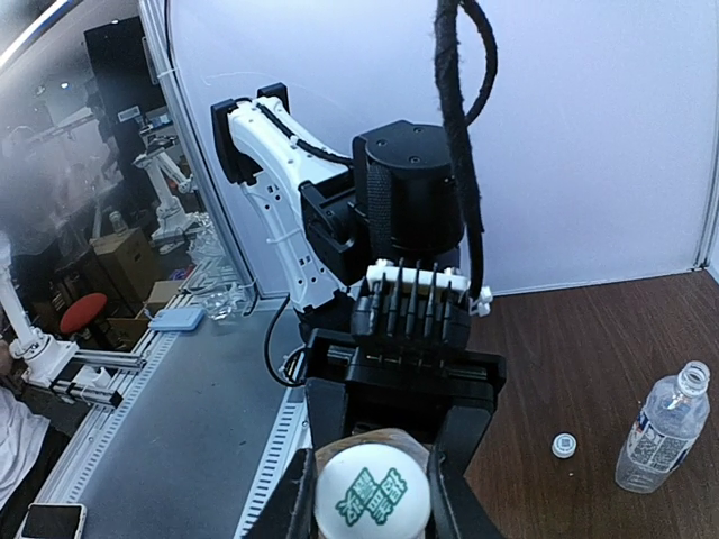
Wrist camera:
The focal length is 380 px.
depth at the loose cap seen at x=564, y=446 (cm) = 39.4
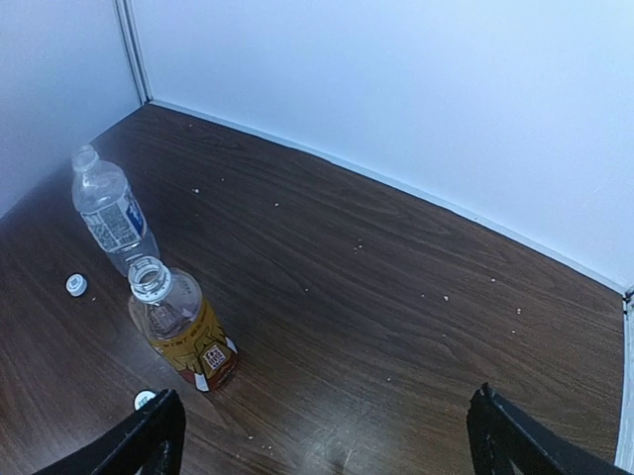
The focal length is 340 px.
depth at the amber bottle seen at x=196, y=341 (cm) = 25.1
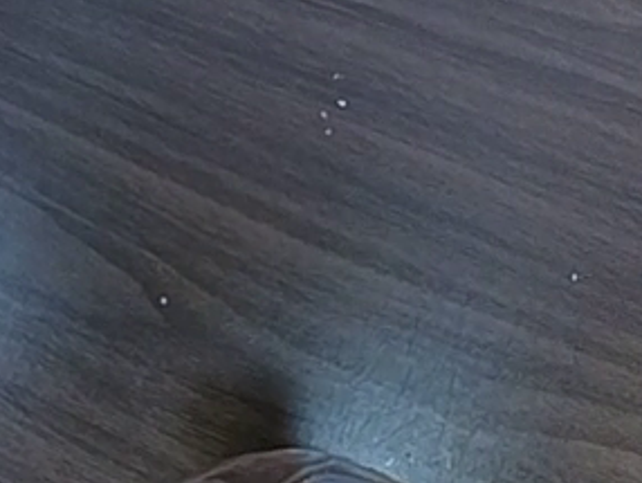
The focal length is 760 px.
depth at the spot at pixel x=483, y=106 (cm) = 29.2
